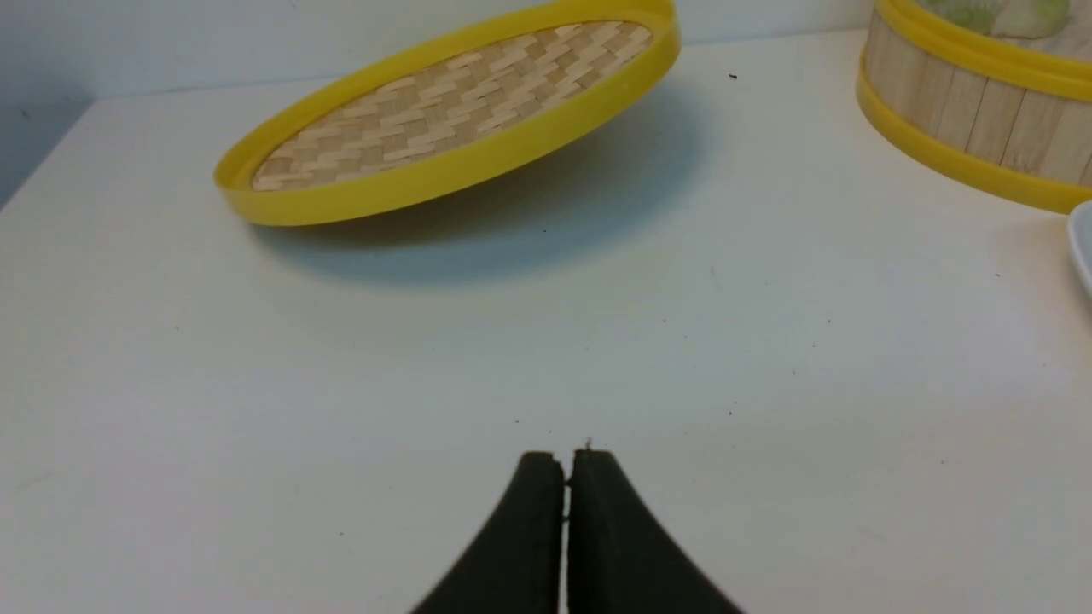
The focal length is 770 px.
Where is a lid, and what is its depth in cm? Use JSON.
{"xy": [452, 111], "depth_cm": 46.1}
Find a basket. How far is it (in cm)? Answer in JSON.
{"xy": [965, 111], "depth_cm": 38.5}
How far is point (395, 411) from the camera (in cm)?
30.7
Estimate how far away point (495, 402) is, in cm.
30.7
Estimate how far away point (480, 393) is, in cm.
31.1
